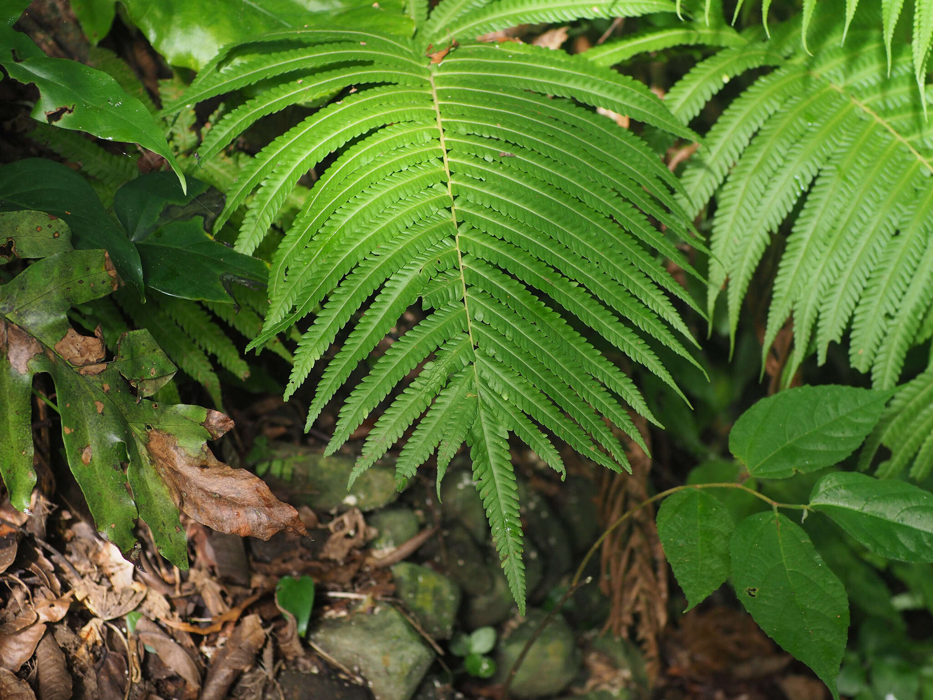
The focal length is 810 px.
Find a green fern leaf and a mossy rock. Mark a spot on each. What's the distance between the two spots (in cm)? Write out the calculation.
Green fern leaf: pixel (461, 238), depth ≈ 49.2 cm
Mossy rock: pixel (428, 597), depth ≈ 75.5 cm
Difference across the image ≈ 30.1 cm
Depth difference = 75.5 - 49.2 = 26.3 cm
Straight-line distance = sqrt(difference across the image^2 + depth difference^2) = sqrt(30.1^2 + 26.3^2) = 40.0 cm
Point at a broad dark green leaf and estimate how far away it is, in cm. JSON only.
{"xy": [805, 429], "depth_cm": 55.1}
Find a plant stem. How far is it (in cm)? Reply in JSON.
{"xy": [665, 495], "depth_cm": 57.8}
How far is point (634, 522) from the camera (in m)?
0.86
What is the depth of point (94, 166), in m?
0.59
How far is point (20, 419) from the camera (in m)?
0.46
